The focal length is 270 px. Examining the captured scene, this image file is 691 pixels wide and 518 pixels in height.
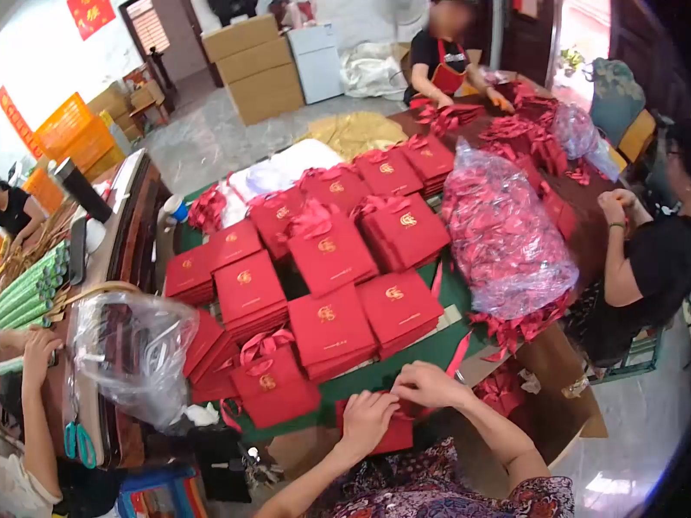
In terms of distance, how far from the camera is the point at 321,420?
0.467m

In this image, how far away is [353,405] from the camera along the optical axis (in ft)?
1.273

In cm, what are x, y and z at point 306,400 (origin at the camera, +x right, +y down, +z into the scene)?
(-7.1, 27.9, 46.7)

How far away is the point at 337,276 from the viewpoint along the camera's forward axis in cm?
53.7

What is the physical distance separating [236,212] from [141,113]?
2929 millimetres

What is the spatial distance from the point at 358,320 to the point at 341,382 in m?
0.142

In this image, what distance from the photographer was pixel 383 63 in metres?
1.853

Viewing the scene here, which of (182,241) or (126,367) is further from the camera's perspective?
(182,241)

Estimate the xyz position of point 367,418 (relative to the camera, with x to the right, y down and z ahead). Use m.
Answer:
(0.040, 0.248, 0.363)

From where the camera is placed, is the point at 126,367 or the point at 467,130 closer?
the point at 126,367

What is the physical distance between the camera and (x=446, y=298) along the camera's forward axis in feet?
1.917

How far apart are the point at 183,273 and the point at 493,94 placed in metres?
1.414

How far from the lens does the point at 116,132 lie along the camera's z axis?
6.335 feet

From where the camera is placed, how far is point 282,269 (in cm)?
60.3

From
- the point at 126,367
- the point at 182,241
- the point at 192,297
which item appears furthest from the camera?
the point at 182,241

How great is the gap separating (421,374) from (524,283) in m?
0.290

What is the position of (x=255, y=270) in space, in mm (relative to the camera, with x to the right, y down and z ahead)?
(-204, 27, 582)

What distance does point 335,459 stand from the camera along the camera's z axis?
338mm

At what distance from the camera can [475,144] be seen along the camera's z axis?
2.878ft

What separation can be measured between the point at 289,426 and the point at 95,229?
0.652m

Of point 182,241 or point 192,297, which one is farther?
point 182,241

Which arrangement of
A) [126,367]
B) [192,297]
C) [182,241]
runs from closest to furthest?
[126,367] → [192,297] → [182,241]

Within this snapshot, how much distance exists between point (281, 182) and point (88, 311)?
2.101 ft
